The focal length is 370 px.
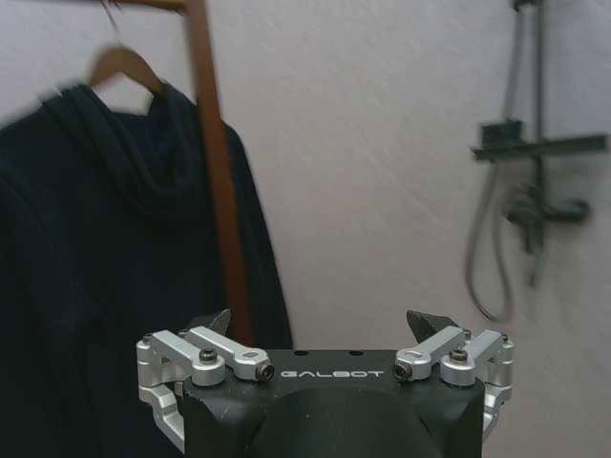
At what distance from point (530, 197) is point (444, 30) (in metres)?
0.567

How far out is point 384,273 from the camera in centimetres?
144.5

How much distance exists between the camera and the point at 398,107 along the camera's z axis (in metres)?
1.280

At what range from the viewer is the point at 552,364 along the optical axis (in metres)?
1.066

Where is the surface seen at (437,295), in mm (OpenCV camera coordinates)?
(468, 220, 1292)

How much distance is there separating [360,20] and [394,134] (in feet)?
1.406

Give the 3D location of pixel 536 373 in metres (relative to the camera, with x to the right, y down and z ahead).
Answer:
(0.691, 0.421, 1.099)

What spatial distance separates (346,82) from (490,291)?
901mm

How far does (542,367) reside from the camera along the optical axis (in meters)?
1.084

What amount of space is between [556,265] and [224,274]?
3.002 ft

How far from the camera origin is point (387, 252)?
1.420 meters

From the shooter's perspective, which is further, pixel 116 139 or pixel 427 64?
pixel 427 64

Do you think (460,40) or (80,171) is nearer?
(80,171)

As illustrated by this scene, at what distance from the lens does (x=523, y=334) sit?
1.107 metres

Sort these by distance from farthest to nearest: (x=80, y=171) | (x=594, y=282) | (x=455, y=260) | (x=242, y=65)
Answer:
1. (x=242, y=65)
2. (x=455, y=260)
3. (x=594, y=282)
4. (x=80, y=171)

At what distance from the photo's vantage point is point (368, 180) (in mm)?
1429

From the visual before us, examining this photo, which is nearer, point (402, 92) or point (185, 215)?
point (185, 215)

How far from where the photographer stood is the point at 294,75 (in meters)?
1.623

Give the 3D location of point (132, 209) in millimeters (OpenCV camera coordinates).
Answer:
(-247, -32, 542)

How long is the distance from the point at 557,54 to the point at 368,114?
58.9 cm

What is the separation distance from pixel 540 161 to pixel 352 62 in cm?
75.3

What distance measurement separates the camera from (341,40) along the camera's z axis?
140.2 cm

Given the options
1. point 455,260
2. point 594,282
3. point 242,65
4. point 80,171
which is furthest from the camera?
point 242,65
